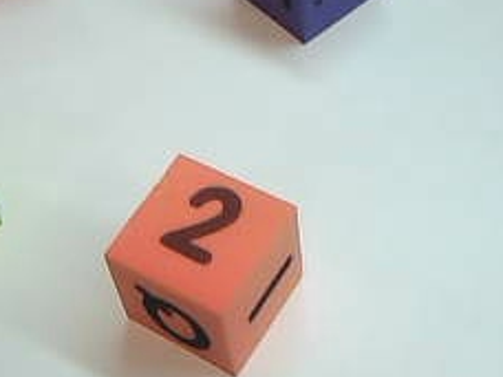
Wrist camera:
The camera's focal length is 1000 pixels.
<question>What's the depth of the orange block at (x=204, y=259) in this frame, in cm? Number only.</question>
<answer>34.8</answer>
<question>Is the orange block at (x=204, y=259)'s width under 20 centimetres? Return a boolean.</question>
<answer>true</answer>
